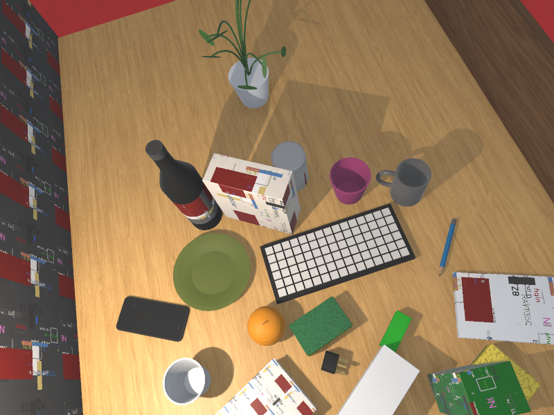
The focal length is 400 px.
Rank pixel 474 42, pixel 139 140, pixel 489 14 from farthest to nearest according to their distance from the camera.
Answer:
pixel 139 140 > pixel 474 42 > pixel 489 14

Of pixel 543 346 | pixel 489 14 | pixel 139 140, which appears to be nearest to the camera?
pixel 543 346

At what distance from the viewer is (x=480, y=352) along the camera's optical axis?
0.757 m

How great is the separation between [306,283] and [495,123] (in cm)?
58.0

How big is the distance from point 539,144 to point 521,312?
0.346 m

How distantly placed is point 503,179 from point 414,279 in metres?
0.305

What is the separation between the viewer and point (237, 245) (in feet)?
2.913

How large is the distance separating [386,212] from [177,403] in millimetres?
555

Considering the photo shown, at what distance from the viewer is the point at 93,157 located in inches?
41.43

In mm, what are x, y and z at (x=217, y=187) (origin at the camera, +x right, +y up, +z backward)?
(-114, 39, -772)

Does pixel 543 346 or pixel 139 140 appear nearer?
pixel 543 346

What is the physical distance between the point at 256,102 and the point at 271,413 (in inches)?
27.64

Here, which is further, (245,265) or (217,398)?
(245,265)

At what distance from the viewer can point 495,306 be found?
2.545 ft

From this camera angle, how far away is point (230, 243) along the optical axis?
35.21 inches

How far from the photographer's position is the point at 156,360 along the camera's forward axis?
2.722ft

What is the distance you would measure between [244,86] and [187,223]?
33.6 cm

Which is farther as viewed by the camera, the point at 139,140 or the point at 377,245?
the point at 139,140

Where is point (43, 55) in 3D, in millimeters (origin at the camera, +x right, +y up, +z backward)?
(-648, 423, -1124)

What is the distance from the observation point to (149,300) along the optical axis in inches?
34.37

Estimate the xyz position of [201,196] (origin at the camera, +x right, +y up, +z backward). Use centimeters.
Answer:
(-15.1, 2.1, -80.4)

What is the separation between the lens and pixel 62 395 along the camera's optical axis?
0.766m

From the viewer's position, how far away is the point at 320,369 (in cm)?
78.3
